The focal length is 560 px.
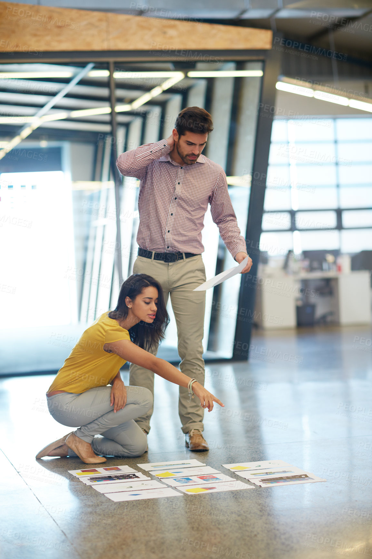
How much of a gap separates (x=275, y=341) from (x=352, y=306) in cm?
271

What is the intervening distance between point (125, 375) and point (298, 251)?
308 inches

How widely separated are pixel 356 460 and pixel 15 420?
2.02 metres

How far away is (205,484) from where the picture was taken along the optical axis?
2195 mm

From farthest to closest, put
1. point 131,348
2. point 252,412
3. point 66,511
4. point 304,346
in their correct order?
1. point 304,346
2. point 252,412
3. point 131,348
4. point 66,511

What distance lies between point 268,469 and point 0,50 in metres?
4.13

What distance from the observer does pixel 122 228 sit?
5.26 metres

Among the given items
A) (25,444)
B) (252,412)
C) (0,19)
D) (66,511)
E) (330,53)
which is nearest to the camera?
(66,511)

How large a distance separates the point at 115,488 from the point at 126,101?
3900 millimetres

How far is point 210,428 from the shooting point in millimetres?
3193

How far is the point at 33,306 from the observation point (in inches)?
203

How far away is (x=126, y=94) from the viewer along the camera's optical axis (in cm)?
519

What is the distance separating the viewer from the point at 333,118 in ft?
41.2

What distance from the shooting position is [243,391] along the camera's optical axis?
4.20 metres

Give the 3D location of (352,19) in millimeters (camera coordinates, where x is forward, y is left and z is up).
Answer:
(9719, -2871, 4463)

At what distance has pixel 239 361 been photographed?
5.69 metres

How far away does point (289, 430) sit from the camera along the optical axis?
3.08m

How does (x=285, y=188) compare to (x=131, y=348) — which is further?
(x=285, y=188)

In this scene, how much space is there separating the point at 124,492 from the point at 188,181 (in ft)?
4.96

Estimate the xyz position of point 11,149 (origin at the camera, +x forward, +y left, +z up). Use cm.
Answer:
(503, 156, 115)

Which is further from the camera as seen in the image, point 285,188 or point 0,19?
point 285,188

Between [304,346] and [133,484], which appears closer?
[133,484]

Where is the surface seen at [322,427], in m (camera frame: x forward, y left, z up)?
(3.12, -0.75, -0.82)
